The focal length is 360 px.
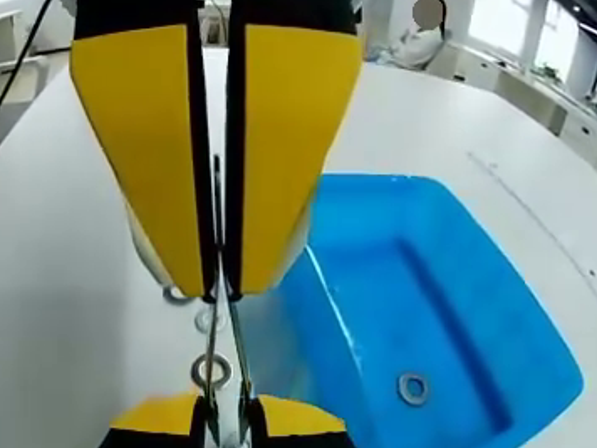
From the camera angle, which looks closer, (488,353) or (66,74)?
(488,353)

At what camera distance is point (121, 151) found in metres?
0.050

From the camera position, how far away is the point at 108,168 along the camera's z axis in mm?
264

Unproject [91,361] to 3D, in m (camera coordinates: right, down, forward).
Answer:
(-0.096, 0.066, 0.138)

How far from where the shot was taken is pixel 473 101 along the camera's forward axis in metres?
0.759

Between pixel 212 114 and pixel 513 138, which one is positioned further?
pixel 513 138

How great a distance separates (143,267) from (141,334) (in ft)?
0.154

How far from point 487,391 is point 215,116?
1.180 feet

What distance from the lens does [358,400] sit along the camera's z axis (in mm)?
113

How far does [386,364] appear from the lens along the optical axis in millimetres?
170

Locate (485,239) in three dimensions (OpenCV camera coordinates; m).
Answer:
(0.112, 0.008, 0.191)

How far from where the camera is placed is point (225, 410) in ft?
0.450

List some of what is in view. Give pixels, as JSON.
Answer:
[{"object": "washer", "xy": [208, 371]}]

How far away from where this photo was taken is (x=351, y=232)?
0.232m

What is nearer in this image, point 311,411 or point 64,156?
point 311,411

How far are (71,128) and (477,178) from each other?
0.464m

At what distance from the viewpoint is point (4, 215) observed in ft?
0.642

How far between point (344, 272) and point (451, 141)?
1.138 feet
